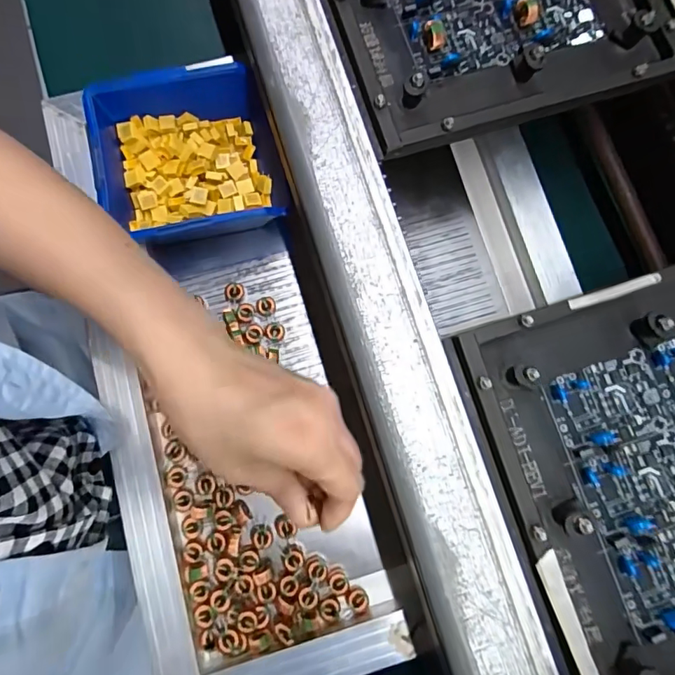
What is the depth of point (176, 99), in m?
0.335
